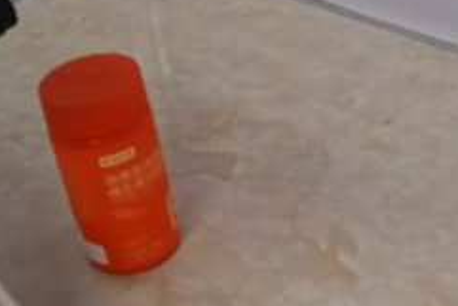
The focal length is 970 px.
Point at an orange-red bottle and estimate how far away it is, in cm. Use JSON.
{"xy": [94, 99], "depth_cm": 44.9}
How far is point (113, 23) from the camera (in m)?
0.755
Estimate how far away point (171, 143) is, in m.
0.609
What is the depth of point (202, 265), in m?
0.512
